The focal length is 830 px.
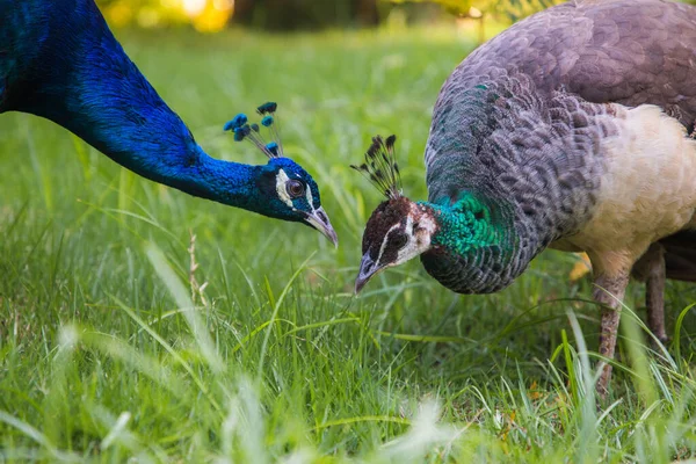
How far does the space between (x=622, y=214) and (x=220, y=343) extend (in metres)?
1.45

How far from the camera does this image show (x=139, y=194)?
447 centimetres

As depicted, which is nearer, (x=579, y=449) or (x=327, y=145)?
(x=579, y=449)

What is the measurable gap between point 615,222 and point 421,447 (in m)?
1.29

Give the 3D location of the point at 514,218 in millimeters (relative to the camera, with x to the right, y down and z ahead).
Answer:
(574, -46, 2850)

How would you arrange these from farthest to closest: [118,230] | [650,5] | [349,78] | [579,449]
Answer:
[349,78]
[118,230]
[650,5]
[579,449]

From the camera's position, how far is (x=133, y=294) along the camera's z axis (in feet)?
10.5

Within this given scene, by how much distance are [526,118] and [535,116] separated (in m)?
0.03

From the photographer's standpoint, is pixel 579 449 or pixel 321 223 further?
pixel 321 223

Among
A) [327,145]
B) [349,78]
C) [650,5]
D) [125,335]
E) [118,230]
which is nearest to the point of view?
[125,335]

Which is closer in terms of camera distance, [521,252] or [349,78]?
[521,252]

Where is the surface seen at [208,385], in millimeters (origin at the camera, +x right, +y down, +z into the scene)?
(-385, 424, 2277)

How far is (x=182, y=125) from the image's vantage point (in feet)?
9.34

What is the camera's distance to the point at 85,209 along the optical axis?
14.0ft

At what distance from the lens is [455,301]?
11.7 feet

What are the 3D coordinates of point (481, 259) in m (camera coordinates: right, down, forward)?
(0.45, 0.09, 2.79)

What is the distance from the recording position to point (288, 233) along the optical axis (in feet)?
15.1

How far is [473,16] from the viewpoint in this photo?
152 inches

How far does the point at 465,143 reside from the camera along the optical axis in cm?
297

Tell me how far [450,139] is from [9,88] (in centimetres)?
152

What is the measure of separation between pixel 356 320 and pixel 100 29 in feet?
4.32

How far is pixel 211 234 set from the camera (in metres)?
4.18

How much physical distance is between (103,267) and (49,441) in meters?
1.64
